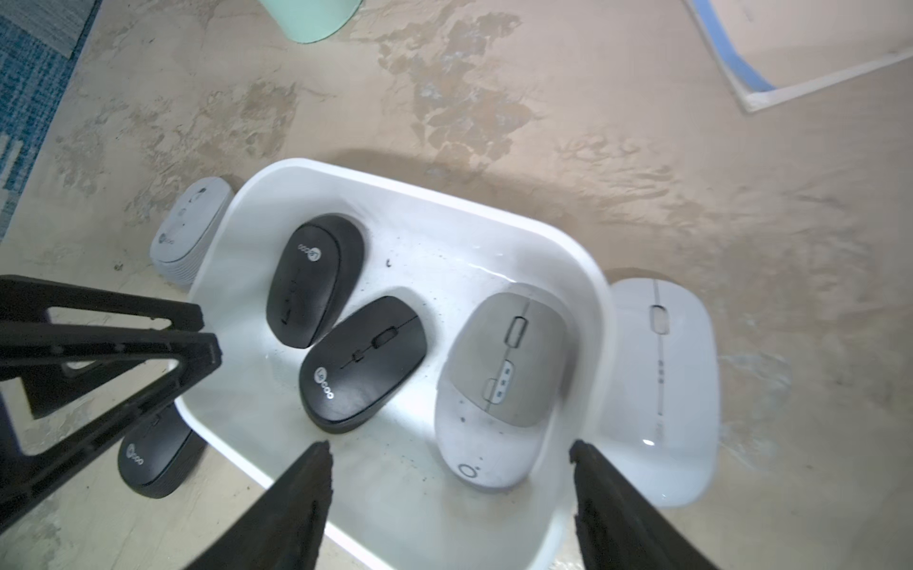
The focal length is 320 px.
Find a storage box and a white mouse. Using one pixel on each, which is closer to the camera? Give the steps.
Storage box: at (470, 232), depth: about 19.5 cm
White mouse: at (190, 227), depth: about 28.5 cm
Compare the depths: 19.5 < 28.5
Answer: storage box
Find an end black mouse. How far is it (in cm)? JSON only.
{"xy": [316, 279], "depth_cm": 23.1}
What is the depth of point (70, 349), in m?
0.119
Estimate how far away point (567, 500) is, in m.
0.130
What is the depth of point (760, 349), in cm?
17.6
